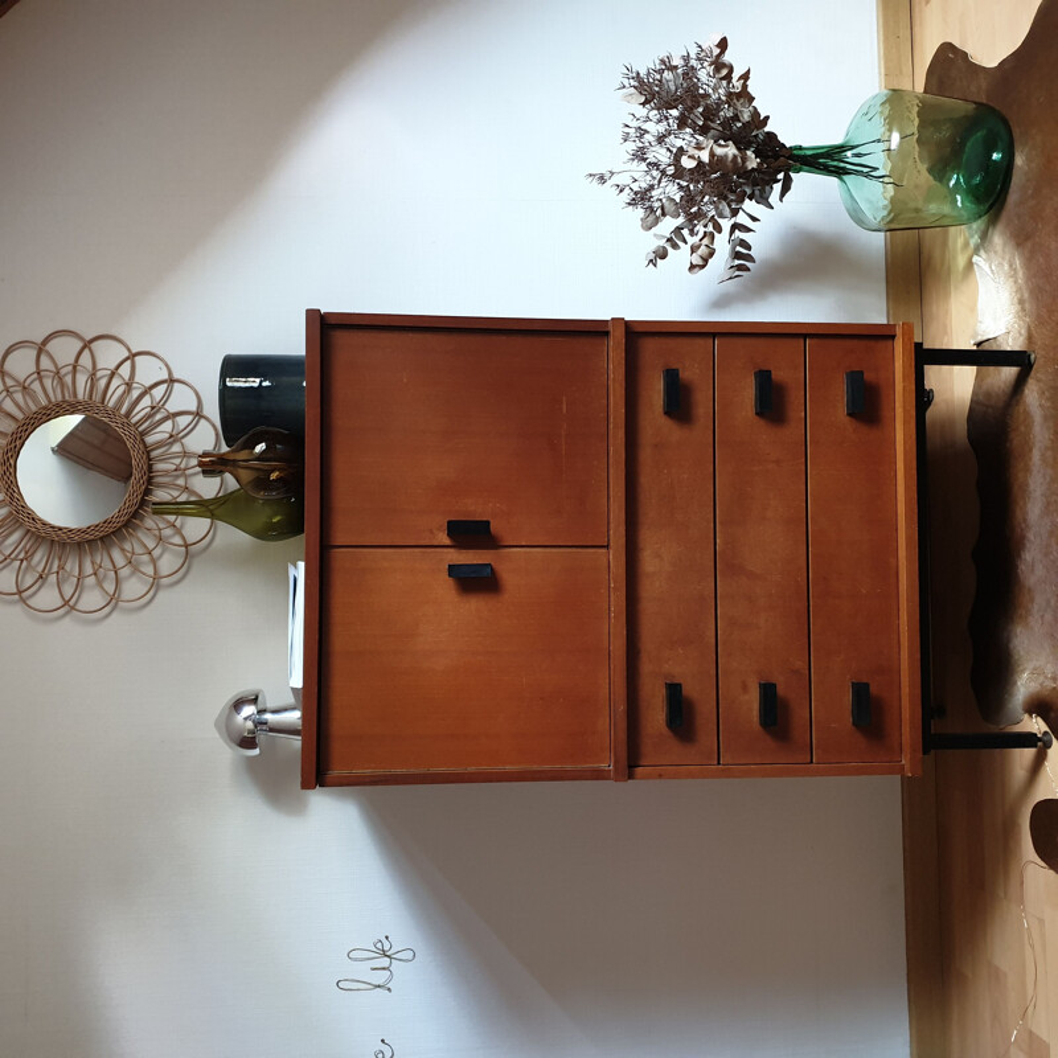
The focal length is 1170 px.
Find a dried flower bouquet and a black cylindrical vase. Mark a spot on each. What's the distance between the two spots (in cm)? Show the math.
Dried flower bouquet: at (709, 156), depth ~ 194.1 cm
Black cylindrical vase: at (261, 393), depth ~ 202.7 cm
Difference across the image ~ 85.6 cm
Depth difference = 202.7 - 194.1 = 8.6 cm
Distance = sqrt(difference across the image**2 + depth difference**2) = sqrt(85.6**2 + 8.6**2) = 86.0 cm
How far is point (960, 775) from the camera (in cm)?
213.2
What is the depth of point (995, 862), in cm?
204.4
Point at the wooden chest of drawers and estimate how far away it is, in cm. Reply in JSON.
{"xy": [609, 549], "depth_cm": 183.4}
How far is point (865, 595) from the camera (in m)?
1.86
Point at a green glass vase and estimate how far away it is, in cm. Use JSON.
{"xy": [917, 162], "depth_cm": 200.3}
